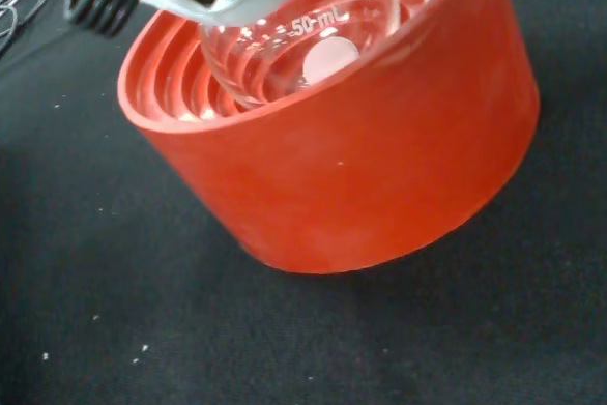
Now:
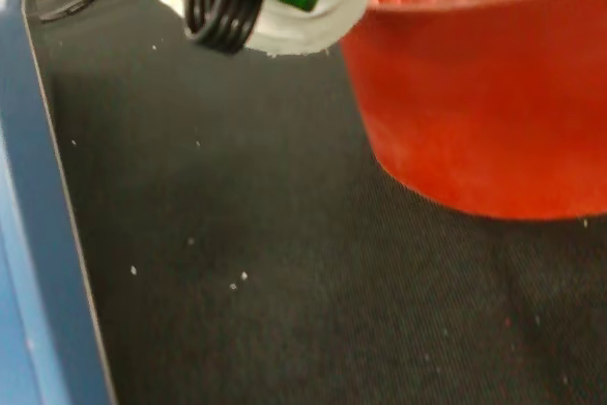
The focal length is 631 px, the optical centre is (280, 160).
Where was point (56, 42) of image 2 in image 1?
out of view
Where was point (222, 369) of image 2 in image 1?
out of view
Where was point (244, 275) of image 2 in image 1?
[145, 347]
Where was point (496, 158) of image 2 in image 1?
[331, 213]
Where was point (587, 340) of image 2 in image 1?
[426, 366]
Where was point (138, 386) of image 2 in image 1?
out of view
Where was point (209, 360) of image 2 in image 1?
out of view
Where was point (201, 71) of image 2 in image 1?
[101, 129]
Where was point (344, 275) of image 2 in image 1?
[230, 332]
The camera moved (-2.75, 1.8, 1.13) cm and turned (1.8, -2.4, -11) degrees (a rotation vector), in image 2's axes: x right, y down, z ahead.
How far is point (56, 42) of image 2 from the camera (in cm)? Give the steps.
Same point in image 1: out of view, so can't triangulate
Depth: about 33.9 cm
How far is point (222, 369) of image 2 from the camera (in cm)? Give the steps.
Same point in image 1: out of view, so can't triangulate
Depth: about 12.8 cm
